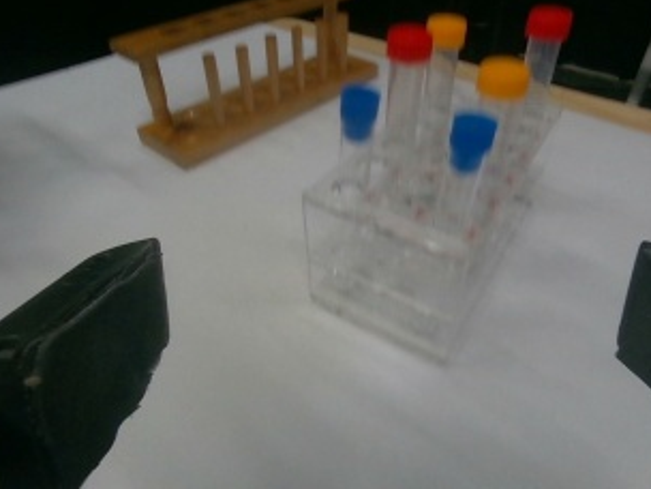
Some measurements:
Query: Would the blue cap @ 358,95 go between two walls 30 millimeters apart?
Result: yes
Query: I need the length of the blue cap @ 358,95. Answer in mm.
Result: I'd guess 21 millimeters.
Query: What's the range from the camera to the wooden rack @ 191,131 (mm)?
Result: Roughly 376 millimeters.
